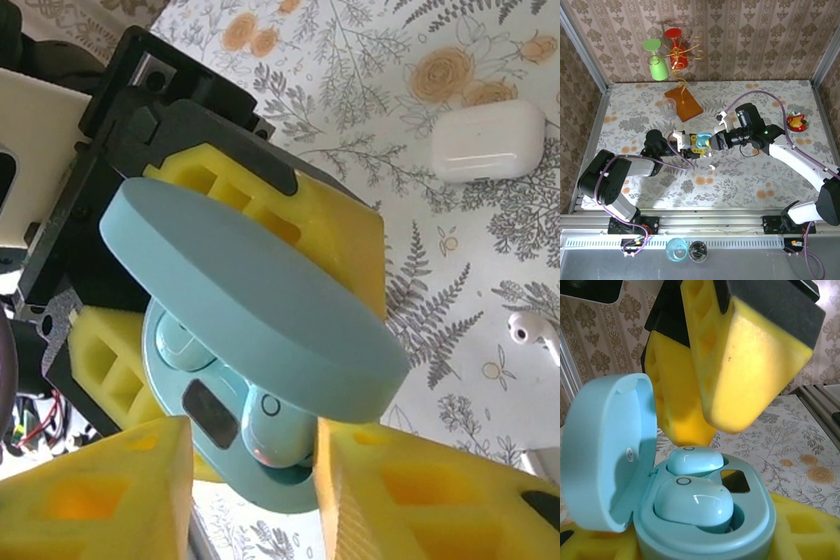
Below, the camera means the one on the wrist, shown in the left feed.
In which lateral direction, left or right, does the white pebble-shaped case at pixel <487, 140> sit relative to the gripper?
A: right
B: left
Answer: A
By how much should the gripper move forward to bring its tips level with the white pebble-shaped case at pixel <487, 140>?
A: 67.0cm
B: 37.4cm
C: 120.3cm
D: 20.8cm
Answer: D
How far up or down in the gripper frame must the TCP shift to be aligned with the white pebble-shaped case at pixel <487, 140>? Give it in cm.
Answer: 0.3cm up
